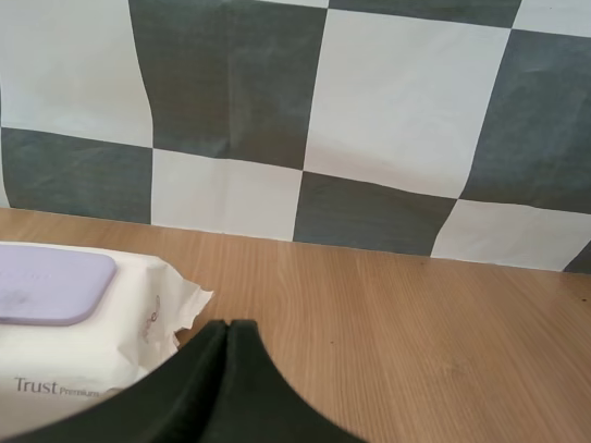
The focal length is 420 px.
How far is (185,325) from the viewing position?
28.2 centimetres

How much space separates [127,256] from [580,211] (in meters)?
0.448

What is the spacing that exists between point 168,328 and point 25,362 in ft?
0.266

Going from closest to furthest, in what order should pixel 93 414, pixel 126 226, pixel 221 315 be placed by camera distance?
pixel 93 414 < pixel 221 315 < pixel 126 226

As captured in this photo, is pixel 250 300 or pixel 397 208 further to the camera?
pixel 397 208

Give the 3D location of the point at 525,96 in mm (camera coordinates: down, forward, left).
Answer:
(-114, 388, -209)

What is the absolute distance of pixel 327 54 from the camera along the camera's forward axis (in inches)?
14.13

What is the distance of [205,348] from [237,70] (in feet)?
1.041

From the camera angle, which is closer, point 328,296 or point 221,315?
point 221,315

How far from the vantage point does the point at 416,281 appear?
0.445m

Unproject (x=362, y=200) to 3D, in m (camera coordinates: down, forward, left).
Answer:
(-0.022, 0.451, -0.071)

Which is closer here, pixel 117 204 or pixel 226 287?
pixel 226 287

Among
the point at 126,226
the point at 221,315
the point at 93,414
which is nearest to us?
the point at 93,414

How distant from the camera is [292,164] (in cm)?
43.0

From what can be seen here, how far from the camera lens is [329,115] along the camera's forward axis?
391mm

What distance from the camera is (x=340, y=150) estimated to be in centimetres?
41.3

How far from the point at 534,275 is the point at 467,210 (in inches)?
4.89

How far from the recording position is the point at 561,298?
1.489ft

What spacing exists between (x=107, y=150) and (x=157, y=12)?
15.8 cm

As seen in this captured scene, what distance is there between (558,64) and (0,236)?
54.1 centimetres

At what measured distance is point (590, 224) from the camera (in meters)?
0.461

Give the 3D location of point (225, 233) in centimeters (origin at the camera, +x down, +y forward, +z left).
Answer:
(1.3, 46.8, 7.8)

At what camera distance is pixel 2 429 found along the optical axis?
0.212 meters
